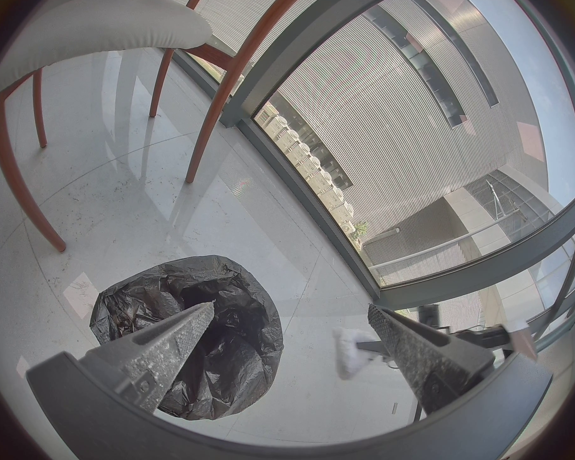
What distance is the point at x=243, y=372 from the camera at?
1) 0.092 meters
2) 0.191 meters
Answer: 2) 0.191 meters
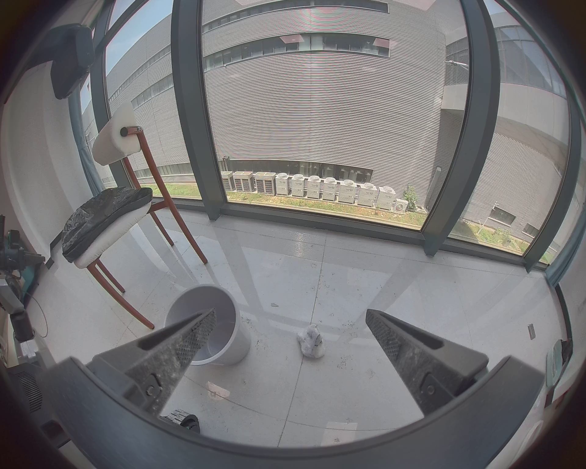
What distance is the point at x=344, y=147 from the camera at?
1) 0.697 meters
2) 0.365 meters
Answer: 1) 0.697 meters
